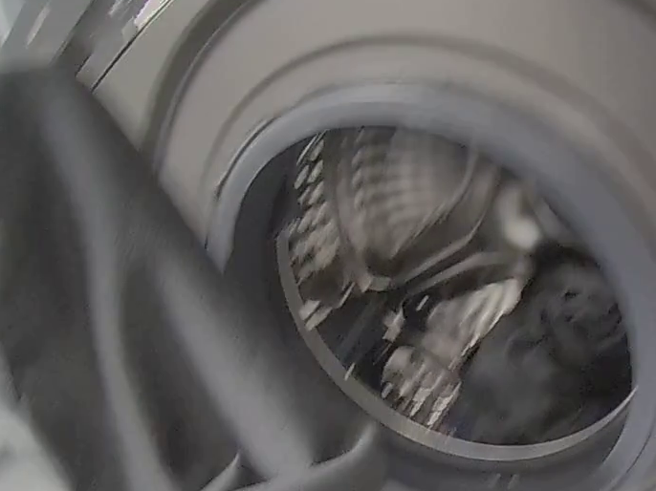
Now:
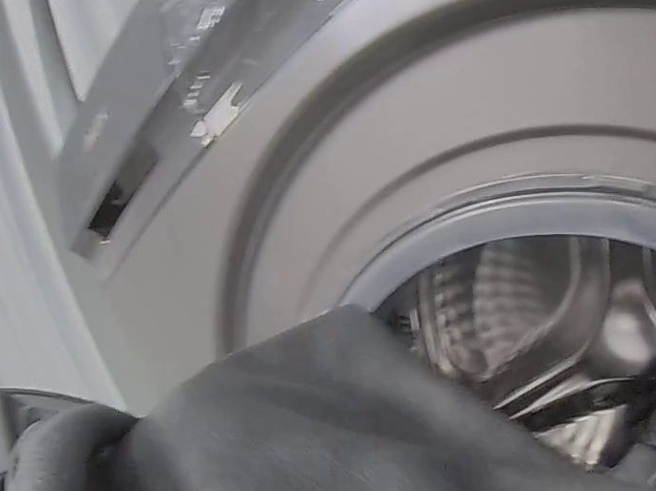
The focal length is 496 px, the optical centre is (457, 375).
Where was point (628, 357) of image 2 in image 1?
[518, 242]
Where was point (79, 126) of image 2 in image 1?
[25, 17]
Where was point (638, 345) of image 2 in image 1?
[525, 232]
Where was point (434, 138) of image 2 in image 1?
[301, 43]
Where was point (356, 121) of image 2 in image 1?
[243, 28]
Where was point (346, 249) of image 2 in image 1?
[238, 131]
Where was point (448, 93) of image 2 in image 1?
[311, 7]
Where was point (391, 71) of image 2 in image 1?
out of view
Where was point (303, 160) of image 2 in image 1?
[204, 58]
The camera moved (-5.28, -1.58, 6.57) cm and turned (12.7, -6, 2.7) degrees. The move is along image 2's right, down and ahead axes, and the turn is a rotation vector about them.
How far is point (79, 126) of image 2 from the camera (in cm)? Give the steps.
In image 1: (25, 17)
Lens distortion: too large to triangulate
Estimated depth ≈ 30.3 cm
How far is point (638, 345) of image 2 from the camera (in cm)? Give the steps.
In image 1: (525, 232)
Lens distortion: too large to triangulate
Estimated depth ≈ 47.5 cm
